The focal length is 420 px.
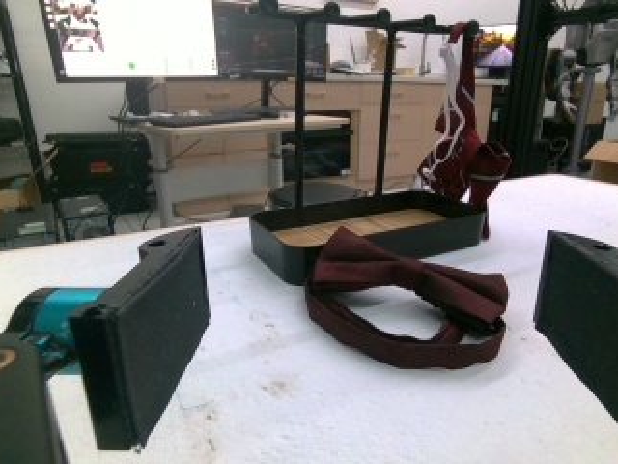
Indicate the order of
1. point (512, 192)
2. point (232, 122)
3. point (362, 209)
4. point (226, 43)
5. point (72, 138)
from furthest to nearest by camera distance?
point (72, 138), point (226, 43), point (232, 122), point (512, 192), point (362, 209)

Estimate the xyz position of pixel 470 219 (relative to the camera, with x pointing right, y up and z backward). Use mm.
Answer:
(140, 11, -356)

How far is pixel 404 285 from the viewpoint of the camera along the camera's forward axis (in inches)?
10.41

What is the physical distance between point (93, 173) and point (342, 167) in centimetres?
153.1

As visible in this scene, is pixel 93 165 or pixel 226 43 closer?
pixel 226 43

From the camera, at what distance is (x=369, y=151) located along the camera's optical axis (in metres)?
2.828

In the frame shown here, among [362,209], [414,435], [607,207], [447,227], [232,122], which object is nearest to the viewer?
[414,435]

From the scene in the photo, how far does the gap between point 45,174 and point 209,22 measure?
1450mm

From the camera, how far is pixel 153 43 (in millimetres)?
1557

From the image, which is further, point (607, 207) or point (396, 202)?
point (607, 207)

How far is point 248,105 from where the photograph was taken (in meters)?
2.545

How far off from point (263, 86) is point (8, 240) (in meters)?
1.238

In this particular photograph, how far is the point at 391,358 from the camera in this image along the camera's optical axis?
0.212m

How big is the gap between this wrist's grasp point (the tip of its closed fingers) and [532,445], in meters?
0.119

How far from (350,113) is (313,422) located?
2.711 metres

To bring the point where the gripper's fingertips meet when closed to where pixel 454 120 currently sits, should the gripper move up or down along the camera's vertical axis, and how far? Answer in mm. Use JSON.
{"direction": "up", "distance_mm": 111}

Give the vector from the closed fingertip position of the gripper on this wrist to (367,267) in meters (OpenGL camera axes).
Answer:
(0.022, -0.015, -0.152)

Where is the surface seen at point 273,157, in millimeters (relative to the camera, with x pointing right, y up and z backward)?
(-172, 368, -2085)

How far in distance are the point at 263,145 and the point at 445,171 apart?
87.89 inches

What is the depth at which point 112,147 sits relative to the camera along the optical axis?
2.526m

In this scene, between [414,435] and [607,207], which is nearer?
[414,435]

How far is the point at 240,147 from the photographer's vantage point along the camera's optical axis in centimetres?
251.1

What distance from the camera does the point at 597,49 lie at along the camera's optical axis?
255.2 centimetres

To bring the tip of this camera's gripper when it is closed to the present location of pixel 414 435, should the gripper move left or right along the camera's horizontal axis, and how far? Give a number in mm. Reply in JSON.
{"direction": "right", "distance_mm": 28}

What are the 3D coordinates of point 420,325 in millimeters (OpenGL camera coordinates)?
(67, -56, -249)

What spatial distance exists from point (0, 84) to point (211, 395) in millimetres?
3037

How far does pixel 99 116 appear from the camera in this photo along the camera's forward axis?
2781mm
